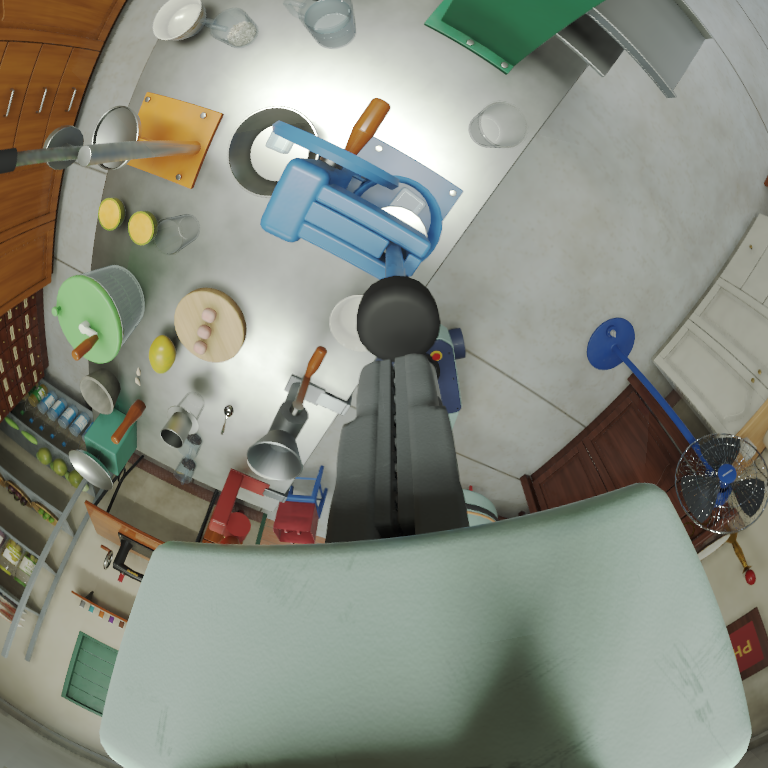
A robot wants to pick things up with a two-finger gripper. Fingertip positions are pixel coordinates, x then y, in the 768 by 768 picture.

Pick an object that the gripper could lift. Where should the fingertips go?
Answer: [[114, 192], [120, 230]]

